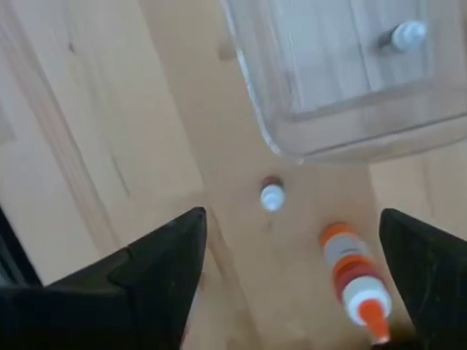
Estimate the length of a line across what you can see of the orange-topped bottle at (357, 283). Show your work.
Physical size ≈ 3.3 cm
Endpoints: (336, 294), (381, 273)
Apparent size = √((381 − 336)² + (294 − 273)²) = 50 px
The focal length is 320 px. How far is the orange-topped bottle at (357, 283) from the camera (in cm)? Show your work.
Distance = focal length × physical size ÷ apparent size = 320 × 3.3 ÷ 50 = 21.1 cm
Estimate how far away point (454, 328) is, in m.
0.071
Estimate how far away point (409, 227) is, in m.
0.088
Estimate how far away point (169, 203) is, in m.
0.277
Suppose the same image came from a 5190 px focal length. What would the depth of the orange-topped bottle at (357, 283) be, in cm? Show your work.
Distance = focal length × physical size ÷ apparent size = 5190 × 3.3 ÷ 50 = 342.5 cm
